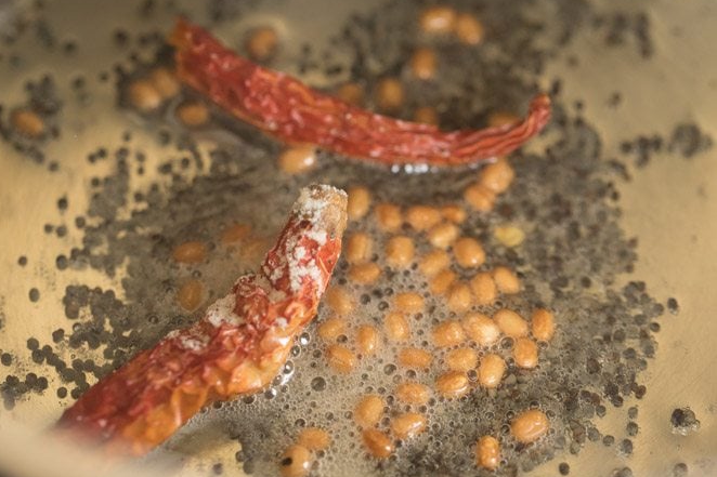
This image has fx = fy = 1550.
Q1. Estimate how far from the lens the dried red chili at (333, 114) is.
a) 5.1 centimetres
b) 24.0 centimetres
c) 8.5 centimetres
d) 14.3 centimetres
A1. b)

